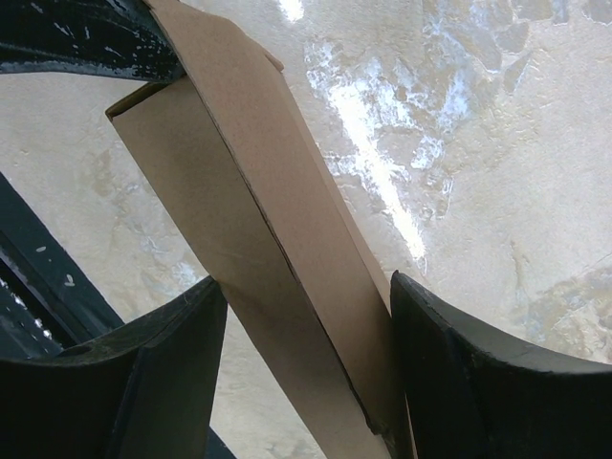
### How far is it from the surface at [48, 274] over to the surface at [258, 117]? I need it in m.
0.206 metres

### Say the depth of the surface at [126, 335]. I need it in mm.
85 millimetres

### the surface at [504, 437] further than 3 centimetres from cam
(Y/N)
Y

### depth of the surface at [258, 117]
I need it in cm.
9.7 centimetres

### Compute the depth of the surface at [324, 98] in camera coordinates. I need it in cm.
20.6 centimetres

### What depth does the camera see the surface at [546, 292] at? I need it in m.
0.246 metres

